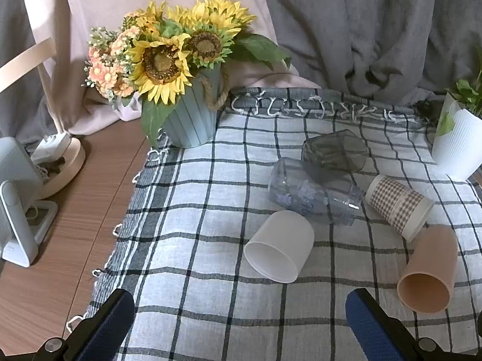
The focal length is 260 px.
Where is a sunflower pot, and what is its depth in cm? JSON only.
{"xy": [193, 113], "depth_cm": 40.7}
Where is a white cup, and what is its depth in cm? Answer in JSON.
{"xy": [281, 245], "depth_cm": 26.3}
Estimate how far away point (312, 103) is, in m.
0.505
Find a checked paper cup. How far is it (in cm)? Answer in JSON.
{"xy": [399, 205], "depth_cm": 30.1}
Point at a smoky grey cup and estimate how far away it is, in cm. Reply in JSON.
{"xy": [333, 151], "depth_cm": 37.7}
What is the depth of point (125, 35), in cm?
25.3
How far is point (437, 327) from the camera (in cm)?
23.9
